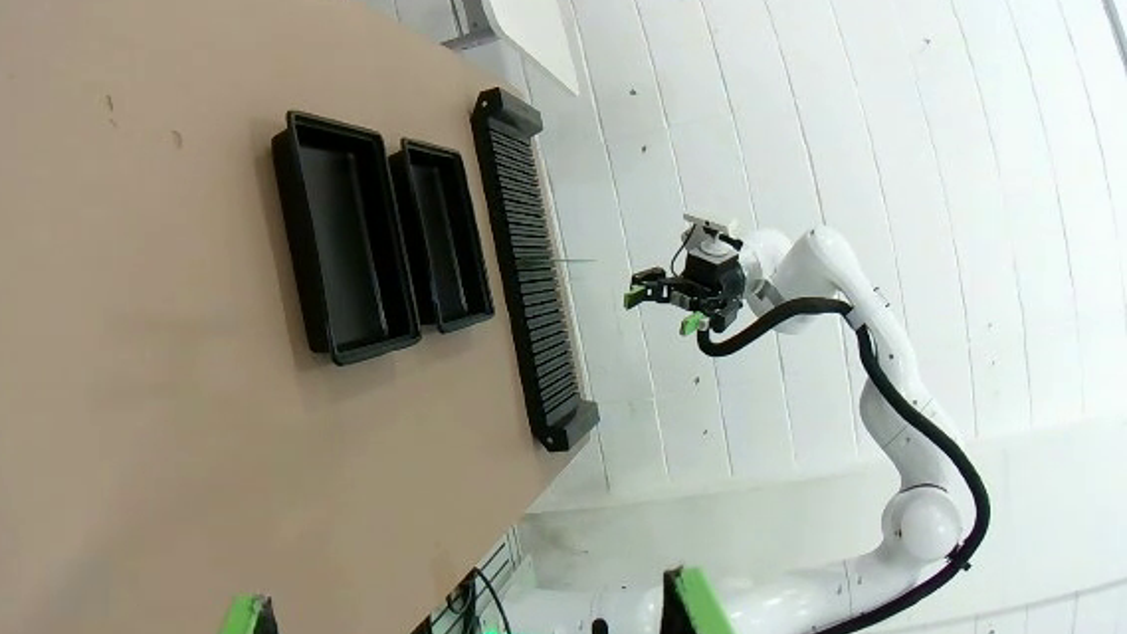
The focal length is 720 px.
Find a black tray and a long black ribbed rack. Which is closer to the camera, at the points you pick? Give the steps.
Black tray: pixel (327, 163), depth ≈ 56.6 cm
Long black ribbed rack: pixel (504, 123), depth ≈ 90.7 cm
Depths: 56.6 < 90.7
Closer to the camera: black tray
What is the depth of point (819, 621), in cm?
86.9
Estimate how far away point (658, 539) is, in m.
2.09
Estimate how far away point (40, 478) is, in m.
0.29
